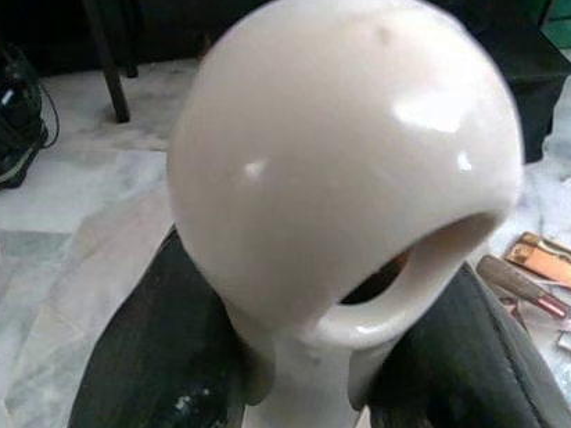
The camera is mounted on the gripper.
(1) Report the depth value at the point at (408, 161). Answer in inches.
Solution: About 2.2 inches.
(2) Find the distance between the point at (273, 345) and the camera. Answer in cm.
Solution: About 6.2 centimetres.
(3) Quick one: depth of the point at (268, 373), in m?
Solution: About 0.068 metres.
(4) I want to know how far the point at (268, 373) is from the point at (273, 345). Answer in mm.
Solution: About 8 millimetres.
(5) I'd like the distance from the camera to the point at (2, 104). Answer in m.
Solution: About 1.227 metres.
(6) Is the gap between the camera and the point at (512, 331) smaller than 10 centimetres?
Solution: Yes.
